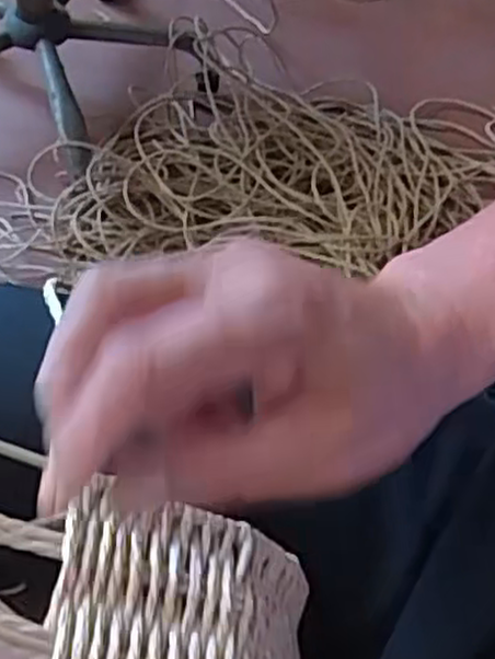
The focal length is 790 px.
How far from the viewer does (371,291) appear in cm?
28.8

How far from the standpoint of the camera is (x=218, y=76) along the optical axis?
1.058m

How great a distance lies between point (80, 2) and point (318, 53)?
0.382m

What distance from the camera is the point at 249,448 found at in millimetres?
255

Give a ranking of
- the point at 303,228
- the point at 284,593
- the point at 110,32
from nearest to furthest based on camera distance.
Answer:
the point at 284,593, the point at 303,228, the point at 110,32

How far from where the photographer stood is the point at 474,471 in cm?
37.4

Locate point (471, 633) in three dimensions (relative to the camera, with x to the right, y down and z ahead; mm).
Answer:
(86, 117, 340)

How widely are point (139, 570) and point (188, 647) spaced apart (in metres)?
0.029

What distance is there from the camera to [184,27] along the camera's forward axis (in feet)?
3.339

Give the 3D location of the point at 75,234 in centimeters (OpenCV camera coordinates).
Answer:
(-20.4, -11.2, 91.8)

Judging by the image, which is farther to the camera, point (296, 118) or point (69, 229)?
point (296, 118)

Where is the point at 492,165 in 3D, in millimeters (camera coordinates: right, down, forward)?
(325, -221, 1083)

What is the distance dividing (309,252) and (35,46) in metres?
0.442

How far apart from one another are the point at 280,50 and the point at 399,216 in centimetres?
39.5

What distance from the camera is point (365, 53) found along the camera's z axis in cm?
126.1

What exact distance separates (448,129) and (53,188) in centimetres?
56.3

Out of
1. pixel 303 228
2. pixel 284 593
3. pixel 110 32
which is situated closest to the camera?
pixel 284 593

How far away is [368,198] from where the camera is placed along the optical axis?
970 millimetres

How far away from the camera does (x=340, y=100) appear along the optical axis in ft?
3.675

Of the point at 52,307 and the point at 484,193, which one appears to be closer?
the point at 52,307

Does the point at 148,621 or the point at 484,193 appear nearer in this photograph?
the point at 148,621

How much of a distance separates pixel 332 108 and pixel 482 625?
87.4 centimetres

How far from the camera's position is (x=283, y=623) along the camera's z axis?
327 mm
